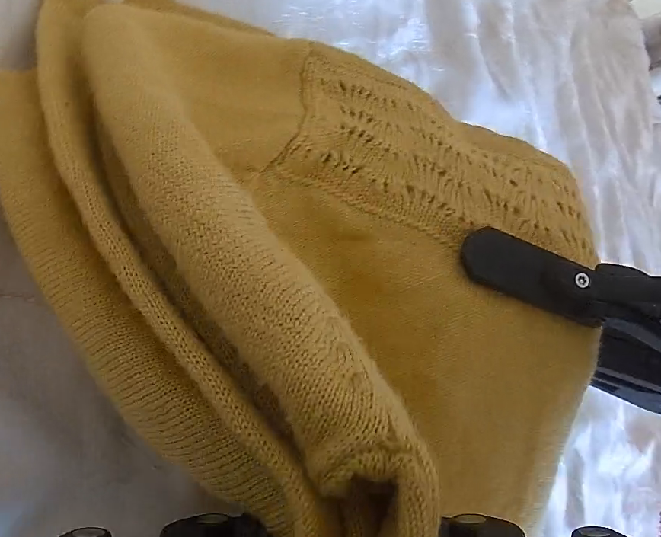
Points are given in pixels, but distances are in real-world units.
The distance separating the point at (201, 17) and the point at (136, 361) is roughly 14.5 cm.
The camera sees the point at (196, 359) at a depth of 10.7 cm.
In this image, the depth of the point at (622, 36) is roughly 110.6 cm.
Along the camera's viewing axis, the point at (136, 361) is 11.3 cm out.
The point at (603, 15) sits 106.0 cm from the camera.
